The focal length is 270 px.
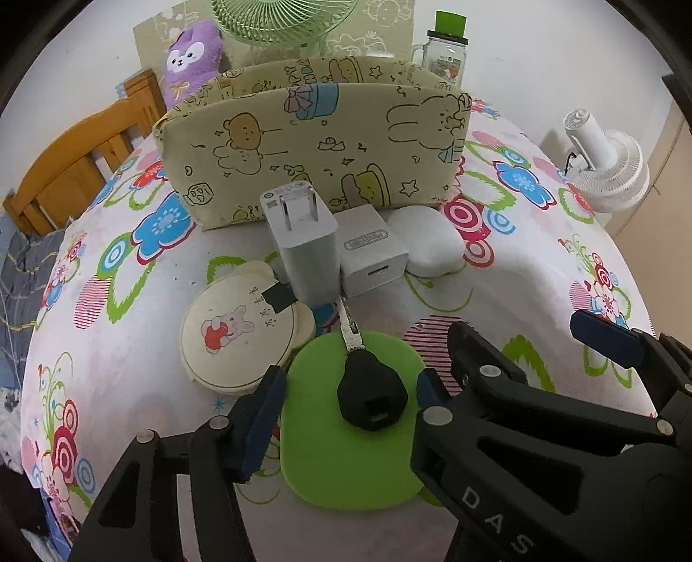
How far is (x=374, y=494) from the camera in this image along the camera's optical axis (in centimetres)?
9.7

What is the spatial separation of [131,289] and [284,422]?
0.541 feet

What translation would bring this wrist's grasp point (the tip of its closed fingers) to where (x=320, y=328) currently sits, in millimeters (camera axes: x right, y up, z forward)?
(-16, 20, 16)

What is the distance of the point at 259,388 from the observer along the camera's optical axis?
0.095 meters

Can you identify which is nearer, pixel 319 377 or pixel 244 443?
pixel 244 443

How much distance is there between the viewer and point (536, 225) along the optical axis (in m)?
0.193

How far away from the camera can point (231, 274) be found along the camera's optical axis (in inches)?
6.08

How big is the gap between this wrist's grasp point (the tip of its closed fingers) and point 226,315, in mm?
75

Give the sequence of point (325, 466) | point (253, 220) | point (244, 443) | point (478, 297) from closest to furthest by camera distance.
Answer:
point (244, 443) → point (325, 466) → point (478, 297) → point (253, 220)

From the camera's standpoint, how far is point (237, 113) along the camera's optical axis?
10.5 centimetres

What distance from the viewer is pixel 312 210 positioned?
116 mm

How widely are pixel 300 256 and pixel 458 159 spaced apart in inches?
5.08

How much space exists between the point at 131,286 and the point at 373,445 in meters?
0.209

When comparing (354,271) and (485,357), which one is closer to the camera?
(485,357)

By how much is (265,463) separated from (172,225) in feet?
0.673

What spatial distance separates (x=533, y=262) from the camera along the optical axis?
0.171m

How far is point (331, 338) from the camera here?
0.136 meters

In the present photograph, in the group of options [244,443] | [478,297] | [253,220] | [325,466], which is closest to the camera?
[244,443]

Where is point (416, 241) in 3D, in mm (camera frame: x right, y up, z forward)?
(41, 37, 156)

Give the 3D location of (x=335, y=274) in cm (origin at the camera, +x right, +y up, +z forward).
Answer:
(-0.7, 1.4, 13.5)

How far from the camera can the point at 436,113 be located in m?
0.119

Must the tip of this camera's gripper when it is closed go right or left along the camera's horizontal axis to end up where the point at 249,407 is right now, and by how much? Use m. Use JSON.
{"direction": "left", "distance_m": 0.034}

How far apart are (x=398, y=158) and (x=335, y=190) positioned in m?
0.047

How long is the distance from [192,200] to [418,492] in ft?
0.724

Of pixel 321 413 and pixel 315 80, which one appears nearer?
pixel 321 413

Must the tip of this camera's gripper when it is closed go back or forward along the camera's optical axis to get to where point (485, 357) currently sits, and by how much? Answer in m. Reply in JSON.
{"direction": "back", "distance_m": 0.045}

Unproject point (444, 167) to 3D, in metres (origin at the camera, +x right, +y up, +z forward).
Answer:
(0.065, 0.092, 0.155)
